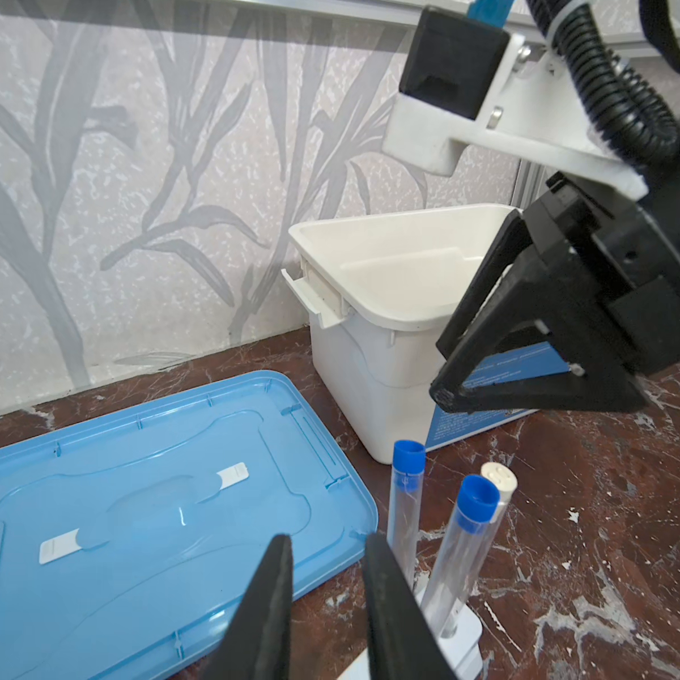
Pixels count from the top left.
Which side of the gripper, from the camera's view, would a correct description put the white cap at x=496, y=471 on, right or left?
Right

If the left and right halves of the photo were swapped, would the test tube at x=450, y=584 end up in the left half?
Yes

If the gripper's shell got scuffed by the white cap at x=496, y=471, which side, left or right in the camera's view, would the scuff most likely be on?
Right

